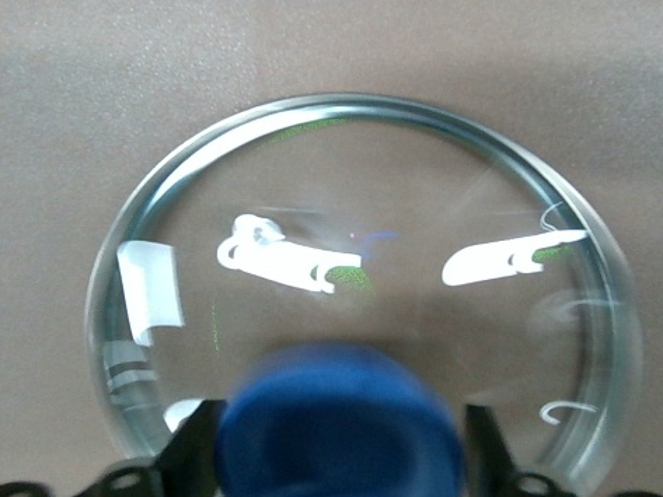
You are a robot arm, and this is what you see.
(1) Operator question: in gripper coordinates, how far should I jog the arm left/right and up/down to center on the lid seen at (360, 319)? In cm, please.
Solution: It's 0.5 cm to the right and 3.5 cm up in the gripper's frame.
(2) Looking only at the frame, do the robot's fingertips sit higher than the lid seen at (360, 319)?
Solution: No.
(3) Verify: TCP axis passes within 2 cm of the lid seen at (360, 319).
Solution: No
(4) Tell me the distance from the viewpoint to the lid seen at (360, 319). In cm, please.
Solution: 17.7 cm from the camera.
